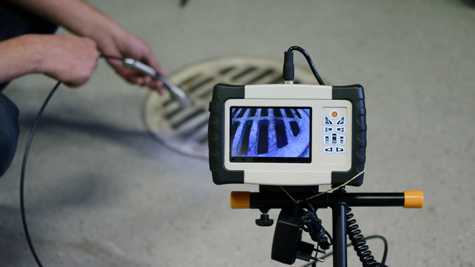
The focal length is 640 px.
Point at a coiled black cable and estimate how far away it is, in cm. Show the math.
Pixel: (359, 241)
Endpoints: (346, 207), (370, 266)
Apparent size = sqrt((370 - 346)^2 + (266 - 207)^2) = 64 px
Actual size: about 7.1 cm
Distance from the camera = focal length * actual size / apparent size = 640 * 7.1 / 64 = 71.0 cm
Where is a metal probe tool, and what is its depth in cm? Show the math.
Pixel: (161, 78)
Endpoints: (124, 59), (192, 103)
Apparent size = sqrt((192 - 124)^2 + (103 - 59)^2) = 81 px
Actual size: about 15.3 cm
Distance from the camera = focal length * actual size / apparent size = 640 * 15.3 / 81 = 120.9 cm
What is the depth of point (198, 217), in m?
1.062
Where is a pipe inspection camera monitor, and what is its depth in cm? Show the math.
Pixel: (287, 134)
Endpoints: (208, 134), (365, 135)
Apparent size = sqrt((365 - 208)^2 + (135 - 134)^2) = 157 px
Actual size: about 16.4 cm
Distance from the camera = focal length * actual size / apparent size = 640 * 16.4 / 157 = 66.9 cm
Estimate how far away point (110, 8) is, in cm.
163.7
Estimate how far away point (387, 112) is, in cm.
123.6
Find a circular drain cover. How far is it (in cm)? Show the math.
Pixel: (200, 91)
Endpoints: (150, 130), (281, 60)
Apparent size = sqrt((281 - 150)^2 + (130 - 60)^2) = 149 px
Actual size: about 30.7 cm
Distance from the camera = focal length * actual size / apparent size = 640 * 30.7 / 149 = 131.9 cm
